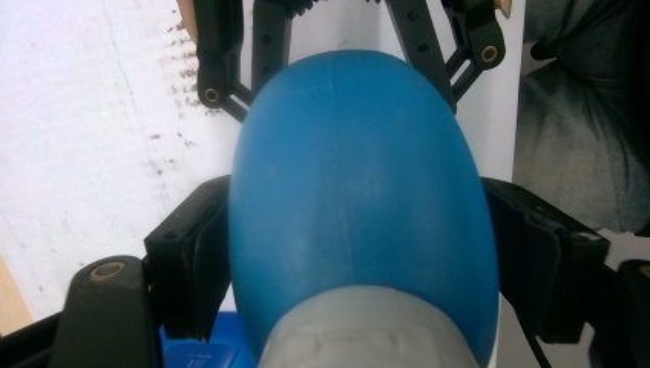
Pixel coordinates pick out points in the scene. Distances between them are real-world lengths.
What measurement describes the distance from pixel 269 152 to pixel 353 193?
2.7cm

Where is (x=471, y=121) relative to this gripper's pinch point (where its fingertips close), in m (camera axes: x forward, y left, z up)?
(0.134, -0.099, 0.054)

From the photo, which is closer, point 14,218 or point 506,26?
point 506,26

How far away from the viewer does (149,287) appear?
0.227 feet

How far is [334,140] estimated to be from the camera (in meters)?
0.069

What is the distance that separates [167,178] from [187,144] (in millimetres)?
39

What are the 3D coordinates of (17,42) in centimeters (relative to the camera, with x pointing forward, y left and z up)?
(26.9, 25.0, 11.5)

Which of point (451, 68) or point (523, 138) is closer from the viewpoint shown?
point (451, 68)

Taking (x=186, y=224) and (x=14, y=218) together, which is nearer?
(x=186, y=224)

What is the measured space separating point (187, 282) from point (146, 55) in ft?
0.829

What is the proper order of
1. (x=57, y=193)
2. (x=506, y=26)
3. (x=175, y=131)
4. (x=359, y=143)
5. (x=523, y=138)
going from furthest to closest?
(x=523, y=138), (x=57, y=193), (x=175, y=131), (x=506, y=26), (x=359, y=143)

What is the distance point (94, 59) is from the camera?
266 mm

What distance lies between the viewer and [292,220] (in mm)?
76

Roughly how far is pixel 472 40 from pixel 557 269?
0.236 ft

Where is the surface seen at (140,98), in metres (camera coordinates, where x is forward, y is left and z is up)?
(0.273, 0.152, 0.070)

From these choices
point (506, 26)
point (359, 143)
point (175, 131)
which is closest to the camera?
point (359, 143)

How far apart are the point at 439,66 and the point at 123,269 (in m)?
0.105

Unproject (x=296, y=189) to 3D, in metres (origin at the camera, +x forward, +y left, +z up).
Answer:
(0.071, 0.006, -0.001)

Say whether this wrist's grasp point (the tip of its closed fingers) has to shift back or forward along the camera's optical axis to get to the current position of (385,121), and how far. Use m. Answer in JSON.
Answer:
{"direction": "back", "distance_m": 0.043}

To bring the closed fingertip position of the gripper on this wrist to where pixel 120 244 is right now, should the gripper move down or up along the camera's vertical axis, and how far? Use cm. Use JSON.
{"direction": "down", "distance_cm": 5.2}

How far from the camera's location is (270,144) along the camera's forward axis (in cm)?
8.2

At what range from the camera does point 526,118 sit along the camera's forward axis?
14.96 inches

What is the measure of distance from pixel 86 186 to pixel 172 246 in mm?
308

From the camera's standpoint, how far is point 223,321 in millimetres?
324

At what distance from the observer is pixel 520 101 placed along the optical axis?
0.391m

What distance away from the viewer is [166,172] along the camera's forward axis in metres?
0.292

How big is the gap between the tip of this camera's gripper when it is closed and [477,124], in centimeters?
17.7
